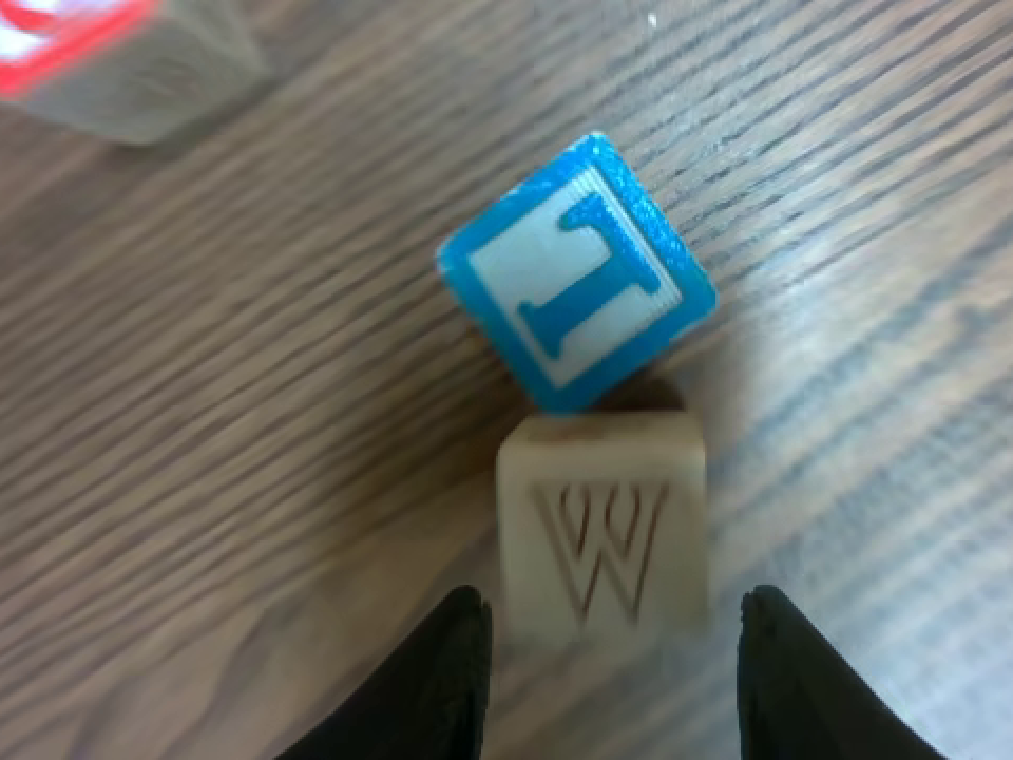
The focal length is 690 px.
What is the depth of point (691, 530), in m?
0.097
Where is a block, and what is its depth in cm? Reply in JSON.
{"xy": [575, 275], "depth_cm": 9.4}
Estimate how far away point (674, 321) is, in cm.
9.4
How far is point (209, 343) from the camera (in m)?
0.131
